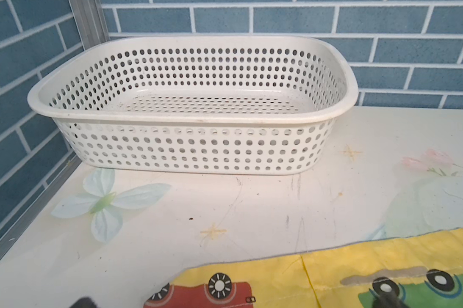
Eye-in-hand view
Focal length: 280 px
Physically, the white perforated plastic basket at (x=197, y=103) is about 320mm in length.
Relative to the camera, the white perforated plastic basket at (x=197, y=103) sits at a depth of 441mm.
